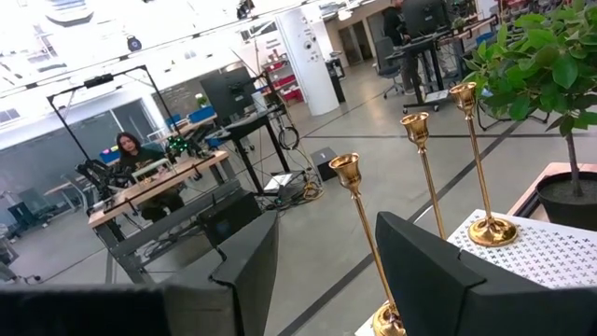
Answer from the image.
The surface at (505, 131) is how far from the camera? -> 9.8 feet
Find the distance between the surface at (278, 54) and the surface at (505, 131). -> 13.4 feet
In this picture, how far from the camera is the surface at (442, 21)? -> 12.8 feet
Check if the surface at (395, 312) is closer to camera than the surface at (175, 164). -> yes
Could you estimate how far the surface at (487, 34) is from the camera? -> 15.4 feet
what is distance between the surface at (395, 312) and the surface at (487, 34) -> 18.5 feet
